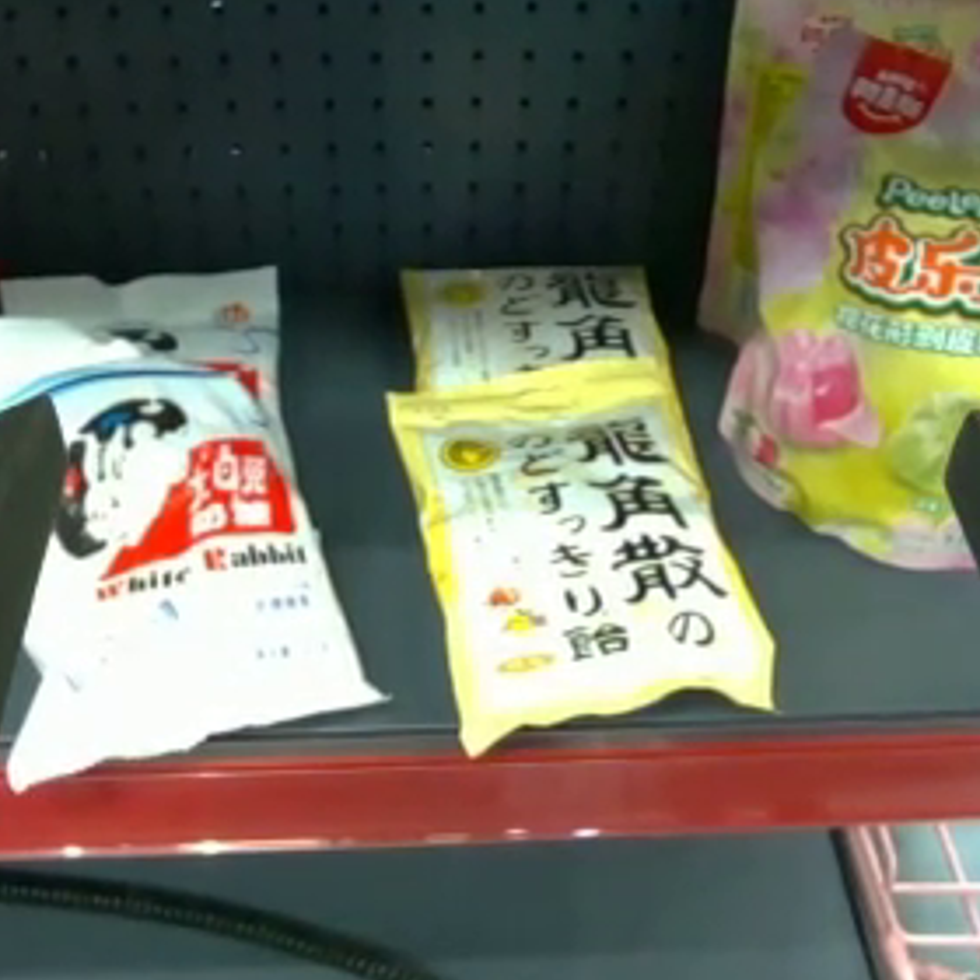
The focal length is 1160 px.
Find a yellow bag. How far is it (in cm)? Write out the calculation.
Position in the image: (596, 603)
Opposite edges: (435, 585), (712, 523)
Apparent size = sqrt((712 - 435)**2 + (585 - 523)**2) = 284 px
Physical size ~ 11.4 cm
Distance = focal length * physical size / apparent size = 1160 * 11.4 / 284 = 46.6 cm
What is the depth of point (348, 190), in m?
0.56
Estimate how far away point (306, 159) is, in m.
0.54
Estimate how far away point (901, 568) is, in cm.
47.7
